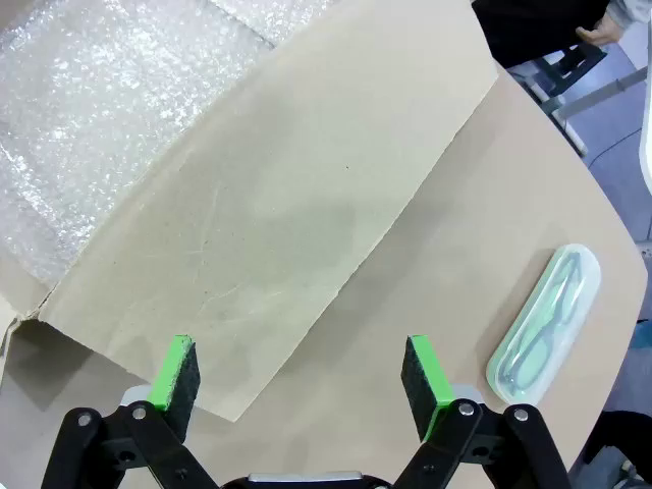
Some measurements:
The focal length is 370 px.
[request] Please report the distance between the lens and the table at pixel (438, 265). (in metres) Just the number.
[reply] 0.271
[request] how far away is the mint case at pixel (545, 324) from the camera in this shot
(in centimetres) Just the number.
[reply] 26.8
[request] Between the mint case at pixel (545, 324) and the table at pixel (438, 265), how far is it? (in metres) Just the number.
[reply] 0.112
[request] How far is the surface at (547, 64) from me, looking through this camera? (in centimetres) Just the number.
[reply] 137.1
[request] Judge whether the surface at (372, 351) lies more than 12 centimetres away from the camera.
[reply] yes
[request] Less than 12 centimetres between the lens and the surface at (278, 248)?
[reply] no
